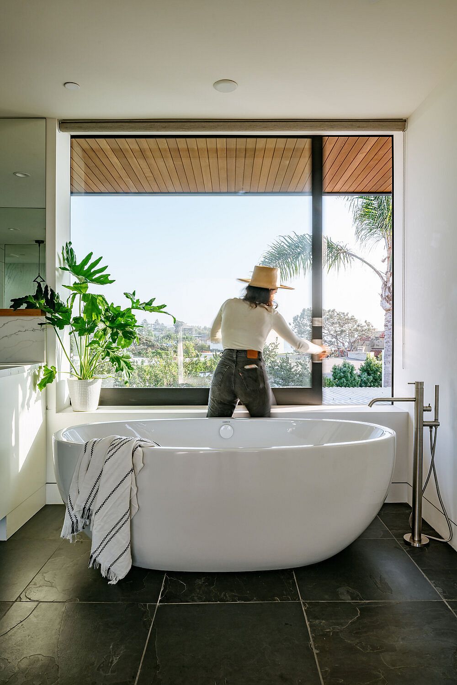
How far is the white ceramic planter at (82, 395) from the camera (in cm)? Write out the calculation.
Endpoints: (67, 384), (101, 384)
True size ~ 22.2 cm
Apparent size = 101 - 67 = 34 px
Focal length ~ 480 px
Distance = focal length * true size / apparent size = 480 * 22.2 / 34 = 313.4 cm
